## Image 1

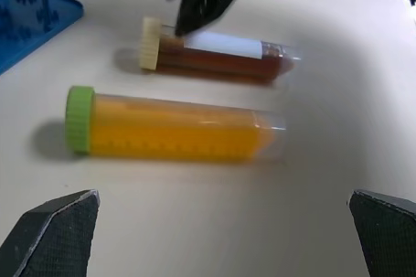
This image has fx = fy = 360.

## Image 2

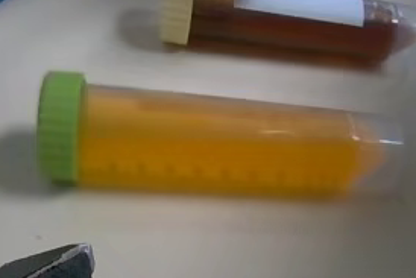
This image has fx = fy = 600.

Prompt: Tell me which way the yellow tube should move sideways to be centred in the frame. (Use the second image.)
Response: right

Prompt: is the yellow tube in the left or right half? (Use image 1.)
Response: left

